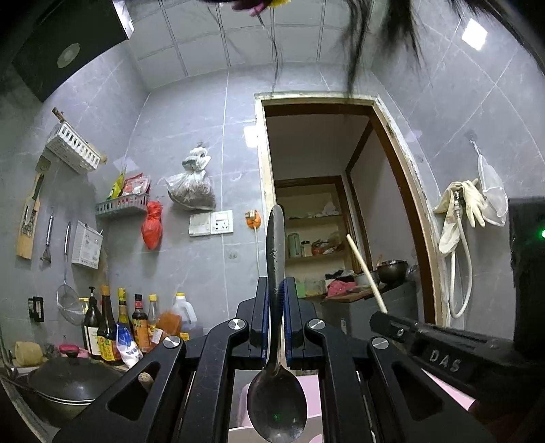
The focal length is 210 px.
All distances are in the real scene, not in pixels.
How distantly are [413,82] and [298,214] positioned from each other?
66.25 inches

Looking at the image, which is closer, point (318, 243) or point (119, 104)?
point (119, 104)

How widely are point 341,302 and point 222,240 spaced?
79.6 cm

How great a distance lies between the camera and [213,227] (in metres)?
0.756

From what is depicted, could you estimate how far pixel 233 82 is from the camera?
1.031 meters

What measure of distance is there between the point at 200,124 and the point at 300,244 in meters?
1.514

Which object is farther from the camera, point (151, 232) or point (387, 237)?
point (387, 237)

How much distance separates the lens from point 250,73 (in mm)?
1062

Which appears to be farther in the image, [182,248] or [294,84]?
[294,84]

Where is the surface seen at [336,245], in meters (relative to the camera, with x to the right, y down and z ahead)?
(0.653, 0.160, 2.104)

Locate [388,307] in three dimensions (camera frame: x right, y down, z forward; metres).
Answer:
(0.655, 0.445, 1.012)

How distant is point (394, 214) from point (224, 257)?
1.182 meters

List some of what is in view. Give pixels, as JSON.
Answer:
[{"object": "lidded black wok", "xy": [68, 384]}, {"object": "metal spoon", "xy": [277, 402]}]

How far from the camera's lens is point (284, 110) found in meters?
1.068

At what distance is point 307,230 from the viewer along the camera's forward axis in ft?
7.163

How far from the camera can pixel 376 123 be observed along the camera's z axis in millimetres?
1043

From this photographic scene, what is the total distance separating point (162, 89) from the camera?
1.050 meters

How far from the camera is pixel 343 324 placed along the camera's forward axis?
3.485 ft
